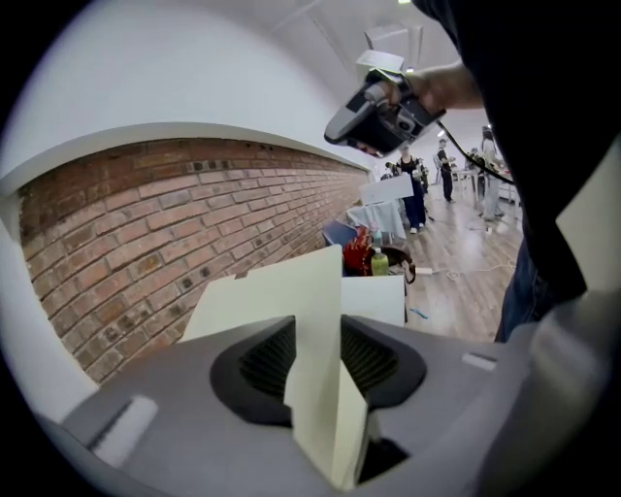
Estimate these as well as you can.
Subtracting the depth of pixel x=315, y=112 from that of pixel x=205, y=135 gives -728 mm.
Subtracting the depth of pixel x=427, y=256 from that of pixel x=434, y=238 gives 289 mm.
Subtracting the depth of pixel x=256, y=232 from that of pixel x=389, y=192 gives 772 mm.
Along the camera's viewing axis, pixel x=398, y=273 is 839 mm out.
